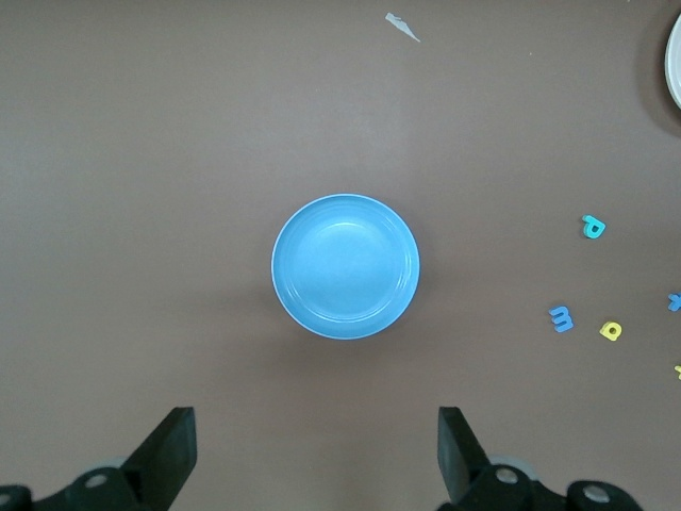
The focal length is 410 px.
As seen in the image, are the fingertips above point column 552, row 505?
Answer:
Yes.
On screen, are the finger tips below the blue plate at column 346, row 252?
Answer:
Yes.
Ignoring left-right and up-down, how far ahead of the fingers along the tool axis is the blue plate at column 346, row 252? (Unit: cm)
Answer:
Still 40.8 cm.
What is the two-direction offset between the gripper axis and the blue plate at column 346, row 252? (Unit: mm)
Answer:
Move 13 mm right and 37 mm up.
